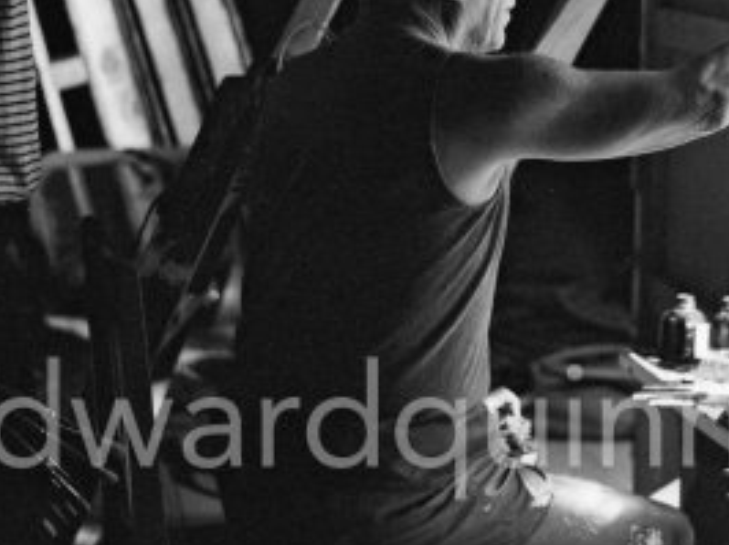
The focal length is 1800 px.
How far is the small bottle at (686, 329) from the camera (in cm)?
445.7
